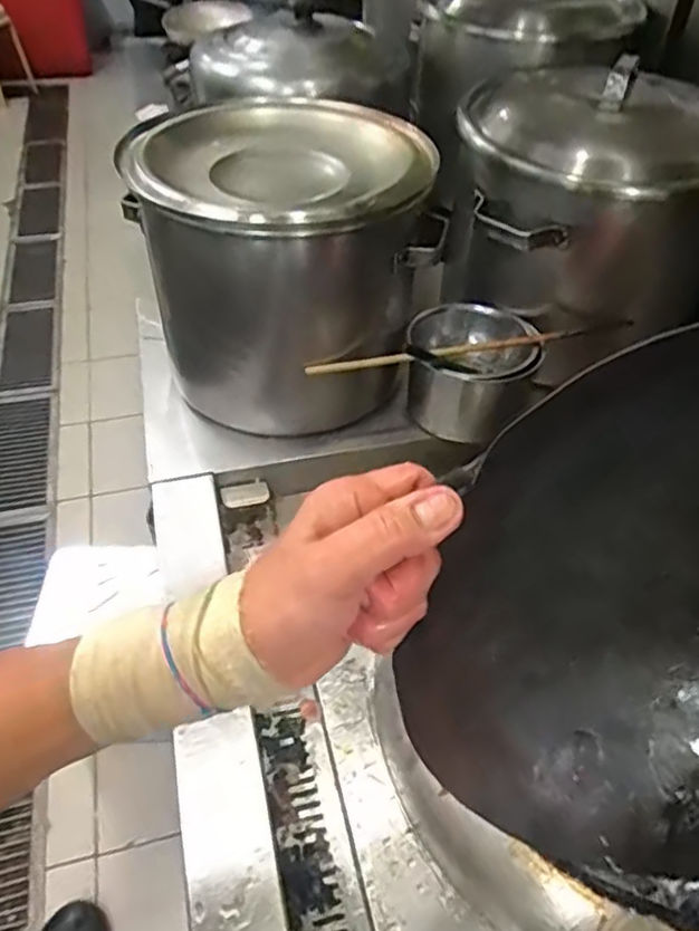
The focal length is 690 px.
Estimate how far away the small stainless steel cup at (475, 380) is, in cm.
92.8
